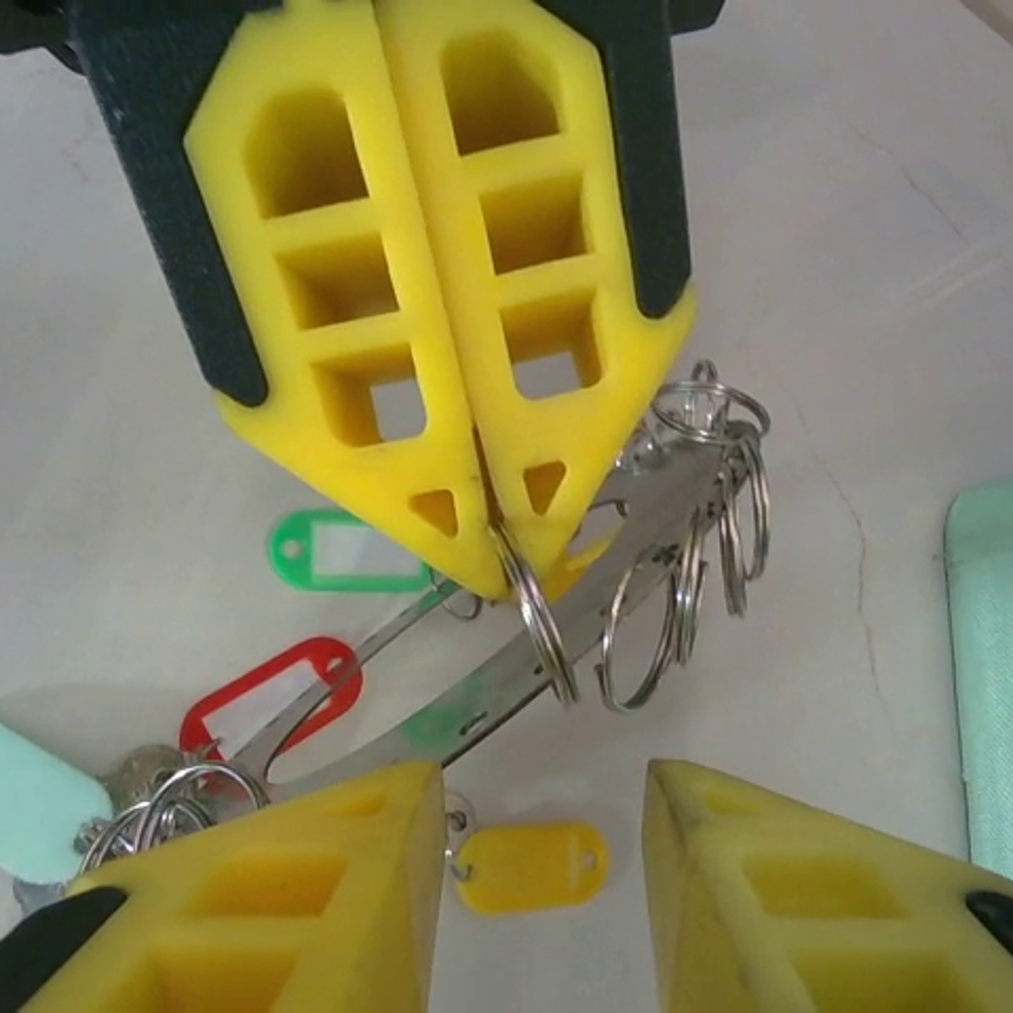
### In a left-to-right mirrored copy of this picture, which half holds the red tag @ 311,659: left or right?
right

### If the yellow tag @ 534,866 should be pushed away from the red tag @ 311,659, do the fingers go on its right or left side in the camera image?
left

